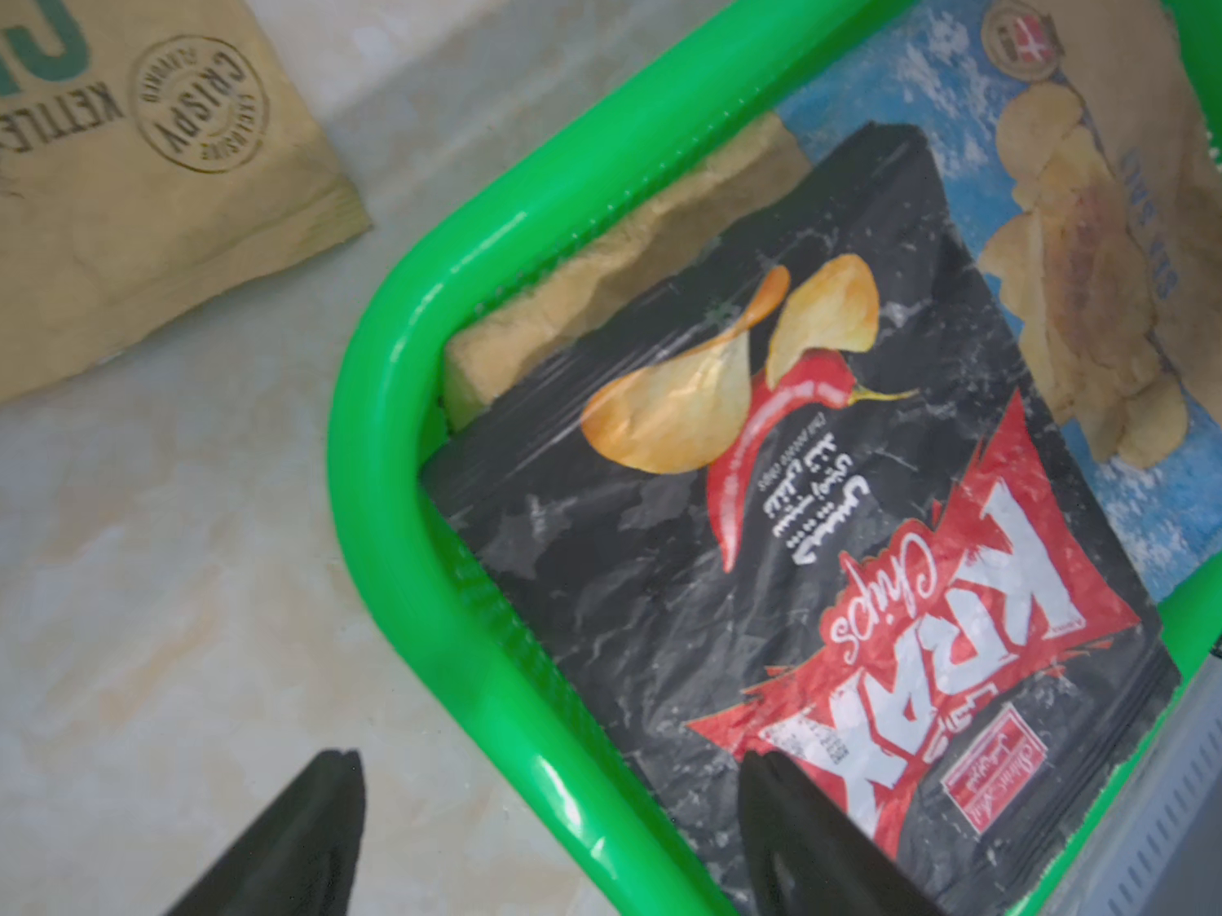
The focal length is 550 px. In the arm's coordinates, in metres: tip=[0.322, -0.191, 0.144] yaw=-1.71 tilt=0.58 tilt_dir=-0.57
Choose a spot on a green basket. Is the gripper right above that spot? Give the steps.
Green basket: at (453, 628)
Spot straight below the gripper: (492, 686)
Gap right in the picture ≈ -0.010 m
Gap up in the picture ≈ 0.013 m
Picture right, in the arm's axes = (cos(yaw), sin(yaw)) = (cos(-1.71), sin(-1.71)) = (-0.139, -0.990)
Picture up, in the arm's axes = (-sin(yaw), cos(yaw)) = (0.990, -0.139)
Move = gap right × picture right + gap up × picture up = -0.010 × (-0.139, -0.990) + 0.013 × (0.990, -0.139) = (0.014, 0.008) m
Goal = tip + move = (0.322, -0.191) + (0.014, 0.008) = (0.336, -0.183) m
Distance to move = √(0.014² + 0.008²) = 0.016 m
Lined up (within 0.02 m)? 0.016 < 0.02, so yes
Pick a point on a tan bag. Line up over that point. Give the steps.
Tan bag: at (24, 126)
Spot straight below the gripper: (492, 686)
Gap right in the picture ≈ -0.141 m
Gap up in the picture ≈ 0.154 m
Picture right, in the arm's axes = (cos(yaw), sin(yaw)) = (cos(-1.71), sin(-1.71)) = (-0.139, -0.990)
Picture up, in the arm's axes = (-sin(yaw), cos(yaw)) = (0.990, -0.139)
Move = gap right × picture right + gap up × picture up = -0.141 × (-0.139, -0.990) + 0.154 × (0.990, -0.139) = (0.172, 0.118) m
Goal = tip + move = (0.322, -0.191) + (0.172, 0.118) = (0.494, -0.073) m
Distance to move = √(0.172² + 0.118²) = 0.209 m
Lined up before the move (within 0.02 m)? 0.209 ≥ 0.02, so no
